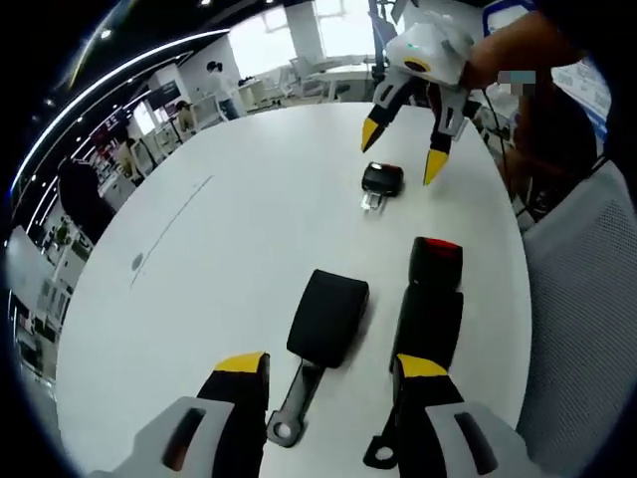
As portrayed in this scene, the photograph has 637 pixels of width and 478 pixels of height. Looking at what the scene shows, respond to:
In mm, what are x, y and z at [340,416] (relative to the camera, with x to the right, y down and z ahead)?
(11, 130, 132)

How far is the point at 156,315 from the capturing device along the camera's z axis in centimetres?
20.8

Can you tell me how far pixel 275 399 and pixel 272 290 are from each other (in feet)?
0.357

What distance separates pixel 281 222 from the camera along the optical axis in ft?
0.864

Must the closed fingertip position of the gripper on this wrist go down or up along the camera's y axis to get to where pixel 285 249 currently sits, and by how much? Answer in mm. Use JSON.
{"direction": "up", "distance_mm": 64}

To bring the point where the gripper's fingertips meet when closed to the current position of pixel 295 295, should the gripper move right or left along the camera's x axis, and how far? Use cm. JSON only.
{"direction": "left", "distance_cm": 3.5}

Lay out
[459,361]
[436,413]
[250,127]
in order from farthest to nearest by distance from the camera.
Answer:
[250,127], [459,361], [436,413]

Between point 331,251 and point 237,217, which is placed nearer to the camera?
point 331,251

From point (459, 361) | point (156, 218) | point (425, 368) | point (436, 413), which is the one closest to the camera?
point (436, 413)

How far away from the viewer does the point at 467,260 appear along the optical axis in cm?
19.4

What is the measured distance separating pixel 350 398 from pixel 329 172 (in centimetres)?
29.9

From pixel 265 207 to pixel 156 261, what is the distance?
0.212 meters

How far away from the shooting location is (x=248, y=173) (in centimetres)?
35.8

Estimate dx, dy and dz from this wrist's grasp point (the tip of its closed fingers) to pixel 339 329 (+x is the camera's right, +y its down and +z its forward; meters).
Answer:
(0.006, -0.001, 0.039)

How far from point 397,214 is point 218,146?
0.564 m

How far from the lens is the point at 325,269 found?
21.4 centimetres

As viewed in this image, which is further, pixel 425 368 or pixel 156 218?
pixel 156 218

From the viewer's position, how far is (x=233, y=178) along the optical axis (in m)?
0.359

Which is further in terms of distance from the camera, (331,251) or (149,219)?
(149,219)

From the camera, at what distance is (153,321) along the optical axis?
0.667 feet

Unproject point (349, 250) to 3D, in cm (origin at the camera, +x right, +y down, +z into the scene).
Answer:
(2.4, -0.4, 22.3)

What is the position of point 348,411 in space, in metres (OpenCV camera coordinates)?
(0.017, 0.126, 0.134)

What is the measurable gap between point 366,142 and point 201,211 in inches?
11.39

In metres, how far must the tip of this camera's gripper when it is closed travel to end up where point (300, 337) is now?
0.047

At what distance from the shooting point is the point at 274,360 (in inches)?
6.57

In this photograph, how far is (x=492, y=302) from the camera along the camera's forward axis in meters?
0.162
